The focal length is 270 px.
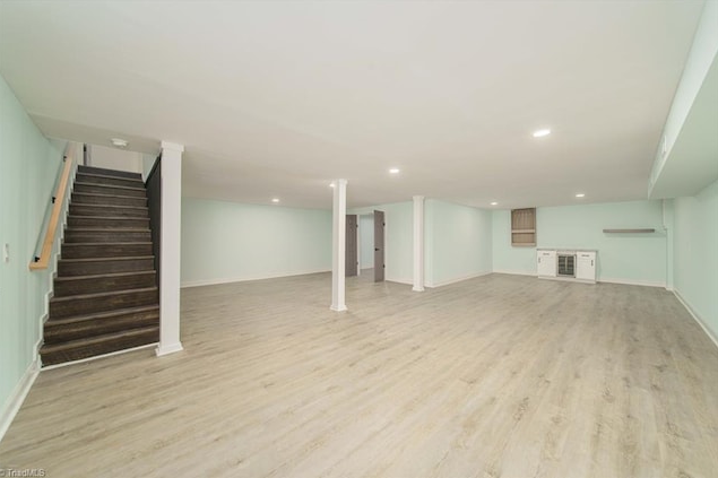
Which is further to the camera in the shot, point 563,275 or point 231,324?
point 563,275

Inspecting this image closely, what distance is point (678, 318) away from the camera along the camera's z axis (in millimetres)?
4374

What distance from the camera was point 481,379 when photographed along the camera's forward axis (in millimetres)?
2504

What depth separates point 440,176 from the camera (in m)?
4.64

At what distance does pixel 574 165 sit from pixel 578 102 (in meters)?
2.27

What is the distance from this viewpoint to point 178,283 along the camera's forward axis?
3.08 metres

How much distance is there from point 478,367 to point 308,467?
6.23ft

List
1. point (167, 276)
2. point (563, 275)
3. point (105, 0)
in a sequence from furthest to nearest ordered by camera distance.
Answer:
1. point (563, 275)
2. point (167, 276)
3. point (105, 0)

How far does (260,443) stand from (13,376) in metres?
2.06

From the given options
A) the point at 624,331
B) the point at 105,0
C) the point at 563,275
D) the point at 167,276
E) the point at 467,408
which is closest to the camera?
the point at 105,0

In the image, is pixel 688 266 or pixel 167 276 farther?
pixel 688 266

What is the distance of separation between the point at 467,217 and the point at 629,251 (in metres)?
4.19

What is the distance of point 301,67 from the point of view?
65.5 inches

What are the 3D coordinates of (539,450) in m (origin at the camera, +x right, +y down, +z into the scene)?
(1.11, 1.30, 1.67)

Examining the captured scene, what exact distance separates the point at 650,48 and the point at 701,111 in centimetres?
47

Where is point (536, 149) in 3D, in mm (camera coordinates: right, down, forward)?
(2092, -1054, 3194)

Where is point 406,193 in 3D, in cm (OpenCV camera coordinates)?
(112, -107, 640)

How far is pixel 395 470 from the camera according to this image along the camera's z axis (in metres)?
1.52

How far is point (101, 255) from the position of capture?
3574 millimetres

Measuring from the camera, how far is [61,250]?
337 cm

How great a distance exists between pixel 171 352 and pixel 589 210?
34.0 ft

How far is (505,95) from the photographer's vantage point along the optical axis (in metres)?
1.98

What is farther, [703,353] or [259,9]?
[703,353]
